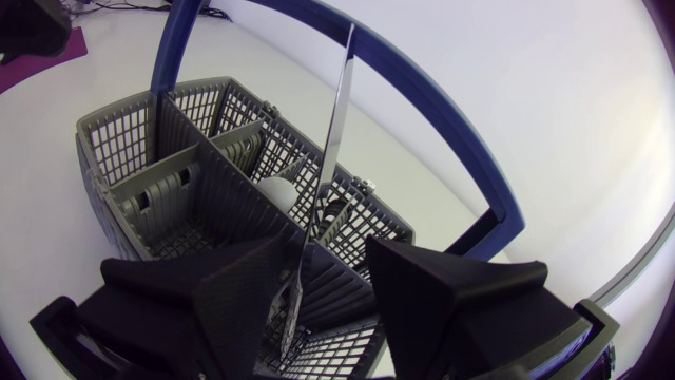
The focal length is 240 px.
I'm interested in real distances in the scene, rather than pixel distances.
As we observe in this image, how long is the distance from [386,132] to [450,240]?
0.335m

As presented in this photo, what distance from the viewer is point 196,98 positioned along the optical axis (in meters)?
0.191

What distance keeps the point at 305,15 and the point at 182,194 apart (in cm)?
14.1

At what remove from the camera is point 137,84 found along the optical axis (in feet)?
0.926

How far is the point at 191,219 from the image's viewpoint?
17.8cm

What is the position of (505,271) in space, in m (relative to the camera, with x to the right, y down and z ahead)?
(0.050, 0.026, 0.050)

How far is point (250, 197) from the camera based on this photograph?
0.137 m

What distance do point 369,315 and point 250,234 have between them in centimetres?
9.4

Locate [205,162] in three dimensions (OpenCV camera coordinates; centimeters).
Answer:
(-8.2, -1.1, 14.5)

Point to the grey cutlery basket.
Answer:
[127,138]

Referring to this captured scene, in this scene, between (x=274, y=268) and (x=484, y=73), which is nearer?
(x=274, y=268)

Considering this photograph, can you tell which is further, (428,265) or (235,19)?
(235,19)

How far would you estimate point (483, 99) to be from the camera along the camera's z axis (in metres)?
0.496

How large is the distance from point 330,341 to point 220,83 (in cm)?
23.4

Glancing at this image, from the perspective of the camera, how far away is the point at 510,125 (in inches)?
18.94

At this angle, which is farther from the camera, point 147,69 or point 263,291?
point 147,69

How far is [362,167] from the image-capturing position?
0.446 metres

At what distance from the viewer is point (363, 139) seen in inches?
20.91
